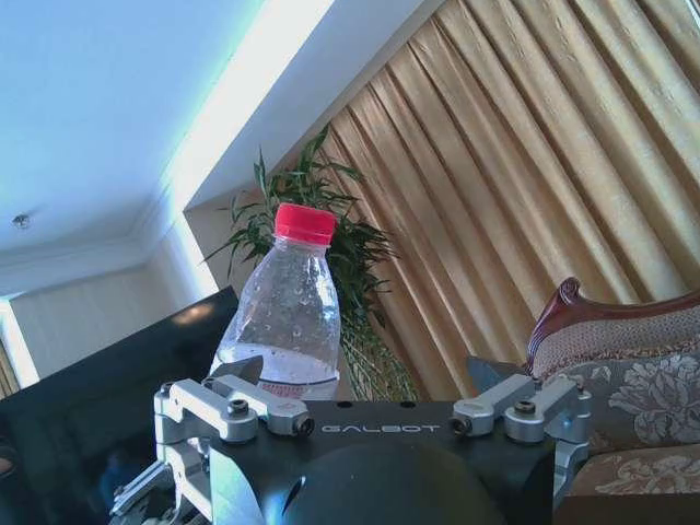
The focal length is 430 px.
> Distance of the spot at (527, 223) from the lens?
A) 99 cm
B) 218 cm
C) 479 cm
B
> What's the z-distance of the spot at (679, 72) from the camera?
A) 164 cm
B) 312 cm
A
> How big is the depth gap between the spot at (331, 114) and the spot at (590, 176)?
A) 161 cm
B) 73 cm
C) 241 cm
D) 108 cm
B
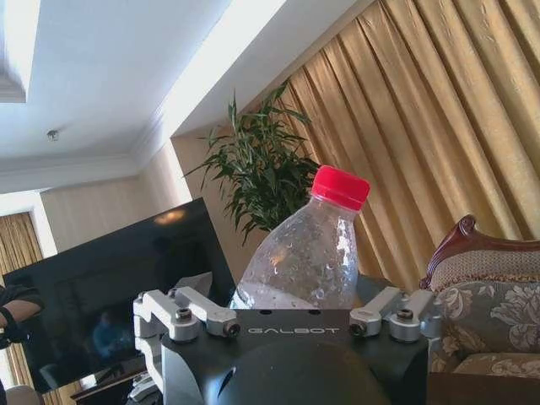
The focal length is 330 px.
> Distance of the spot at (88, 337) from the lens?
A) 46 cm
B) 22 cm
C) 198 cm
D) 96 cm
C
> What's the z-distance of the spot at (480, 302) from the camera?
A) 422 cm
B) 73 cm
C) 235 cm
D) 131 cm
D
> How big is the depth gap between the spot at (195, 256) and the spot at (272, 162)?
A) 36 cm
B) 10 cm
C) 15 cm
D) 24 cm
A
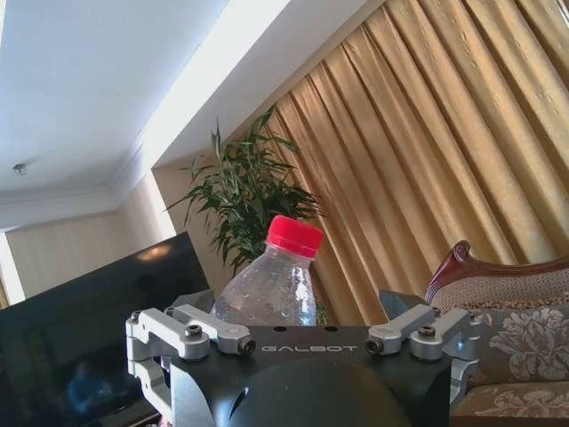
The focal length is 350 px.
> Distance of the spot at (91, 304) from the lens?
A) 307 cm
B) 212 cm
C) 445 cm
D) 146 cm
B
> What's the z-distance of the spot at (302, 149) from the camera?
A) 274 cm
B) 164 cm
A
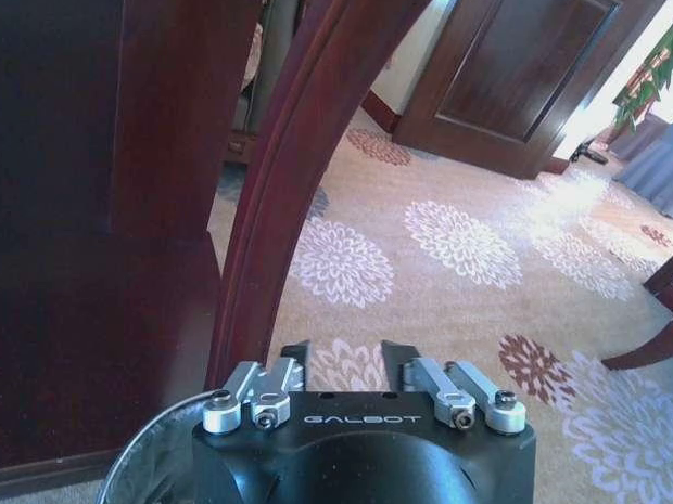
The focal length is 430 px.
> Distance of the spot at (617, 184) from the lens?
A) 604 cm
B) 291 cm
B
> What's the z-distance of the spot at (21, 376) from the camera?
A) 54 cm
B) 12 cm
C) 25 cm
A
